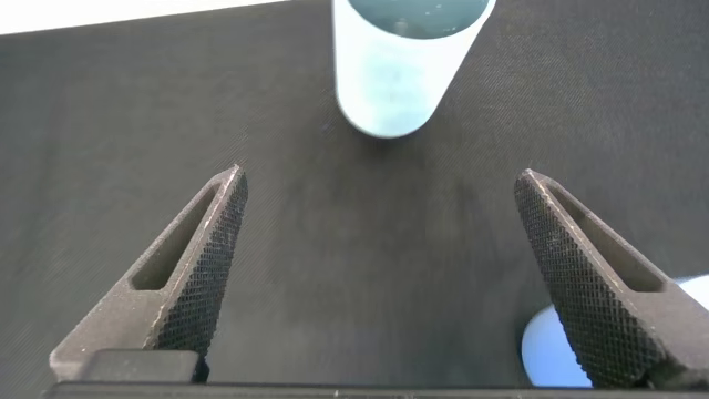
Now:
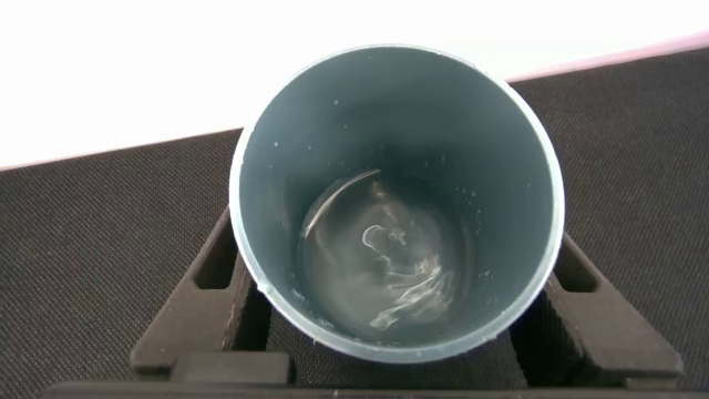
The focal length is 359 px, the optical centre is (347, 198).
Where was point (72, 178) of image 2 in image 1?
[139, 31]
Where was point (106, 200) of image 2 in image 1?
[166, 46]
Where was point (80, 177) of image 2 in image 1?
[145, 30]
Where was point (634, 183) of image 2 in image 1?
[539, 52]
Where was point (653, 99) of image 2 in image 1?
out of view
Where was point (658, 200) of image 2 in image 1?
[553, 64]
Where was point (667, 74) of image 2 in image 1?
out of view
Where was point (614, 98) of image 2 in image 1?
out of view
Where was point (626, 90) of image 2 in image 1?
out of view
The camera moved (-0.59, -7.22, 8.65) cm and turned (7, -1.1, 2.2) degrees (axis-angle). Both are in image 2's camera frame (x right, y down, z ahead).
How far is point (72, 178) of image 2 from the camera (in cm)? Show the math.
Same point in image 1: (139, 31)
Lens distortion: small
Corrected for the turn = (139, 31) rotated by (-7, 1.1, -2.2) degrees = (152, 91)
Shift in y = 91 - 178 = -87 px
Pixels from centre = 91 - 198 = -107 px
Depth = (focal length * move down - pixels from centre * move ahead) / shift = (359 * (-7.22) - (-107) * 8.65) / (-87) = (-2591.98 - (-925.55)) / (-87) = -1666.43 / (-87) = 19.2 cm
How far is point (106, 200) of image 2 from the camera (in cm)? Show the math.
Same point in image 1: (166, 46)
Lens distortion: small
Corrected for the turn = (166, 46) rotated by (-7, 1.1, -2.2) degrees = (177, 103)
Shift in y = 103 - 200 = -97 px
Pixels from centre = 103 - 198 = -95 px
Depth = (focal length * move down - pixels from centre * move ahead) / shift = (359 * (-7.22) - (-95) * 8.65) / (-97) = (-2591.98 - (-821.75)) / (-97) = -1770.23 / (-97) = 18.2 cm
